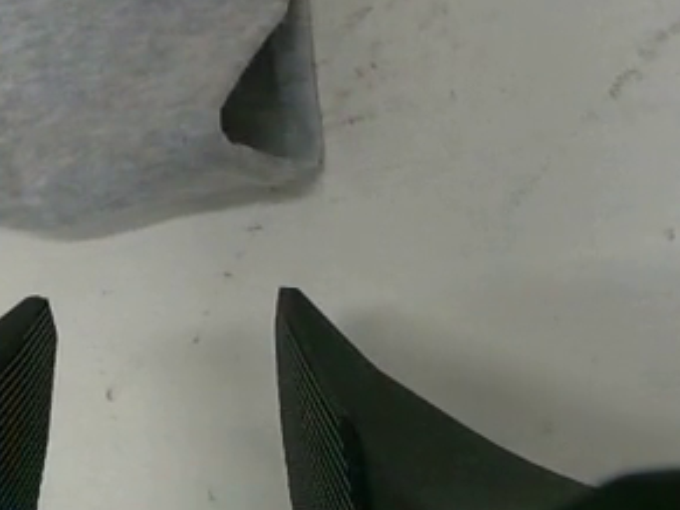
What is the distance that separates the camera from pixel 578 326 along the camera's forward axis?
0.155 meters

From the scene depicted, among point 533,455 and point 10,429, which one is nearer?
point 10,429

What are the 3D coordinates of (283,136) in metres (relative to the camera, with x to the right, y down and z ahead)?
(-0.011, -0.023, 0.177)

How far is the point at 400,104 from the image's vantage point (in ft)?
0.540

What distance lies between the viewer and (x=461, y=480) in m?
0.078

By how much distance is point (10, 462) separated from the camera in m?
0.117

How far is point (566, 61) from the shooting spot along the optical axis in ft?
0.493

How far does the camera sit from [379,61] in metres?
0.166

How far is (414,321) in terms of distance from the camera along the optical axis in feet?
0.552

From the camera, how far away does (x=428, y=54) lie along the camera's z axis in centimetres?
16.1

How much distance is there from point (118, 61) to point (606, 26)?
102 mm

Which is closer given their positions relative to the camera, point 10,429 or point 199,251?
point 10,429

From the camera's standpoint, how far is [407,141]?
0.165 m

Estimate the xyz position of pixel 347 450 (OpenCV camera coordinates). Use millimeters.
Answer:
(0, 19, 92)

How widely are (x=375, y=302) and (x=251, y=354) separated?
3.0 cm

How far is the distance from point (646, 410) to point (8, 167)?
15.0cm

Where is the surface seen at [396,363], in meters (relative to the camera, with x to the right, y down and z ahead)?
(0.009, 0.019, 0.171)

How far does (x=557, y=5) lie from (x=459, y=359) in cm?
6.1

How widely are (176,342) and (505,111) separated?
8.5 centimetres

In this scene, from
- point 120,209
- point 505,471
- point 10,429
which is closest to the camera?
point 505,471

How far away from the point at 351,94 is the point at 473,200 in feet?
0.097

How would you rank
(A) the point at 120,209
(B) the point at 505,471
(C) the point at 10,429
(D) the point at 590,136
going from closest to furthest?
1. (B) the point at 505,471
2. (C) the point at 10,429
3. (D) the point at 590,136
4. (A) the point at 120,209

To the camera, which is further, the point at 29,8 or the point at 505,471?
the point at 29,8
